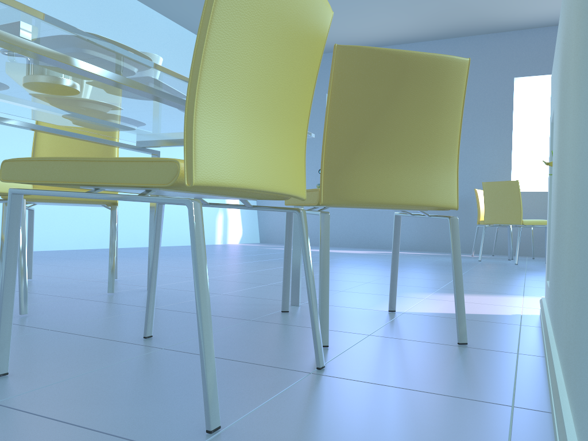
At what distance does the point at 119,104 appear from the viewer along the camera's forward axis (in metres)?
1.32

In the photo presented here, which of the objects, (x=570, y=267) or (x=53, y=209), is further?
(x=53, y=209)

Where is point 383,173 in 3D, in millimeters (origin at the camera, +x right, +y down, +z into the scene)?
(216, -113, 1229)

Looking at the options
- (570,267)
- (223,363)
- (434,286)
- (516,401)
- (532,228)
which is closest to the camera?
(570,267)

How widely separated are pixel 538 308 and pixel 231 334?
122 cm

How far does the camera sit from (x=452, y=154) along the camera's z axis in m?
1.28

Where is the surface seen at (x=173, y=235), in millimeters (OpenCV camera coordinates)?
(-1286, 162, 5417)

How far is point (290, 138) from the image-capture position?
3.03 ft

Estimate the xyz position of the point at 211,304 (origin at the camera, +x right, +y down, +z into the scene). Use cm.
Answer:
(-28, 28, 172)

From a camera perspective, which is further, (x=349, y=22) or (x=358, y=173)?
(x=349, y=22)

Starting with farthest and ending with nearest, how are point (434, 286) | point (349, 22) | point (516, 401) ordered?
point (349, 22) → point (434, 286) → point (516, 401)

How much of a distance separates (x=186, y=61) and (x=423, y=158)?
5140mm

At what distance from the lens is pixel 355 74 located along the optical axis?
1183 mm

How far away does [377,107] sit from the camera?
121 cm

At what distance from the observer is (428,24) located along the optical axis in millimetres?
5562

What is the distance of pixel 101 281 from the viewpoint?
2.24 metres

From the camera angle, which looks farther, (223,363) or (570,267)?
(223,363)

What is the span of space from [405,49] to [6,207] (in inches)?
212

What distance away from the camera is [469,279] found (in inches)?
111

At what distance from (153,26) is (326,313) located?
501cm

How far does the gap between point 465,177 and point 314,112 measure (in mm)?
2089

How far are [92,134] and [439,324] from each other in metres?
1.68

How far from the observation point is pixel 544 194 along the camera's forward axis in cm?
551
